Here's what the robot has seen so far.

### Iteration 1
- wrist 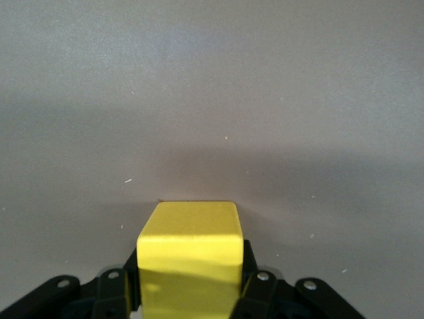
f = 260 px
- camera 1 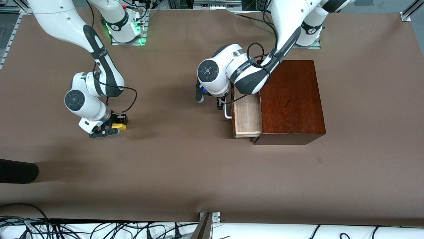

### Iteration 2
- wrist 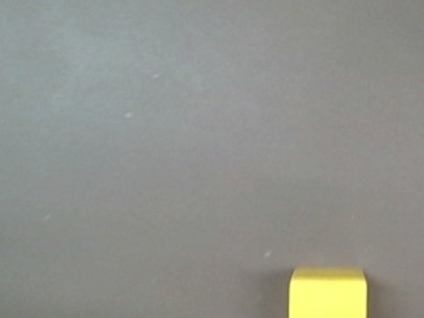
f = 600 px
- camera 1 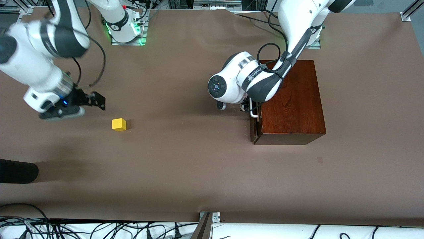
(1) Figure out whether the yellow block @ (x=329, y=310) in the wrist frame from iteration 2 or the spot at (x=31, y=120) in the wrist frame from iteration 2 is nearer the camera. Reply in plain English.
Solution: Between the spot at (x=31, y=120) in the wrist frame from iteration 2 and the yellow block @ (x=329, y=310) in the wrist frame from iteration 2, the lens is nearest to the yellow block @ (x=329, y=310) in the wrist frame from iteration 2.
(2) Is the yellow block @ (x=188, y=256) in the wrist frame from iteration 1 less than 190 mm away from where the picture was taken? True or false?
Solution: True.
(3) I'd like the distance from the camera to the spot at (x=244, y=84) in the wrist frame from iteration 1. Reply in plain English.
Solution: As far as I can tell, the spot at (x=244, y=84) in the wrist frame from iteration 1 is 151 mm from the camera.
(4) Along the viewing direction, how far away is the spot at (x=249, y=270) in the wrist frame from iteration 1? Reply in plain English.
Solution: The distance between the lens and the spot at (x=249, y=270) in the wrist frame from iteration 1 is 122 mm.
